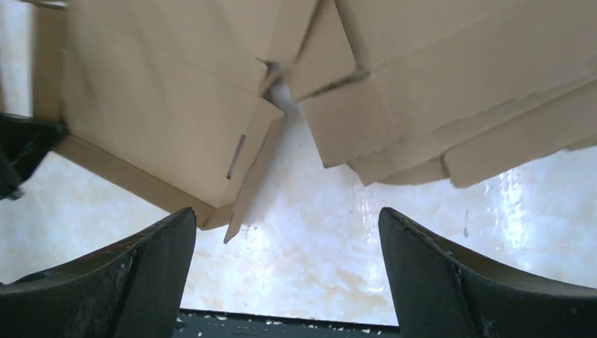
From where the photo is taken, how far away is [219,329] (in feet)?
1.188

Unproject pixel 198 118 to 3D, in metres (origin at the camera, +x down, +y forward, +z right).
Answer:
(-0.048, 0.315, -0.096)

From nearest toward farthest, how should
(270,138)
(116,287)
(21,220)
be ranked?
(116,287) → (270,138) → (21,220)

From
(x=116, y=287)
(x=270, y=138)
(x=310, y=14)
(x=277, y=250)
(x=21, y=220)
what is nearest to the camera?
(x=116, y=287)

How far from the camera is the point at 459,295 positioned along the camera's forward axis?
0.077m

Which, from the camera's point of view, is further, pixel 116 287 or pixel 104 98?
pixel 104 98

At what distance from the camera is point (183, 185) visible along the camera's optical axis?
0.343m

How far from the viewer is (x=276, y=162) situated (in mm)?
313

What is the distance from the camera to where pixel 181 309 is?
1.247 feet

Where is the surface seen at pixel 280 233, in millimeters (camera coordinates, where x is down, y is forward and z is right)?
(63, 322, -17)

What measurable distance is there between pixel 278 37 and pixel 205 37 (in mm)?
72

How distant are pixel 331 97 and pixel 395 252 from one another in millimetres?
156

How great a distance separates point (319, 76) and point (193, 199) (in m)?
0.185

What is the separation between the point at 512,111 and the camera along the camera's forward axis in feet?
0.717

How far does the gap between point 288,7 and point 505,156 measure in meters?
0.193

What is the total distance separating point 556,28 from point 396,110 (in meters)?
0.107

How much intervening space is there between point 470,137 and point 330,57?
116 mm

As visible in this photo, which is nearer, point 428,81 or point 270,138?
point 428,81

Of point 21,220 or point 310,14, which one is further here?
point 21,220

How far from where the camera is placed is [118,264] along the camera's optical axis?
82mm

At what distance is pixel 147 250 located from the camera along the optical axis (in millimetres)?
96

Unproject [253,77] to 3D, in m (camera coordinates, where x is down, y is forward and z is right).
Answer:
(-0.079, 0.285, -0.039)

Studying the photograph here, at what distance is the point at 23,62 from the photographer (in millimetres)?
416
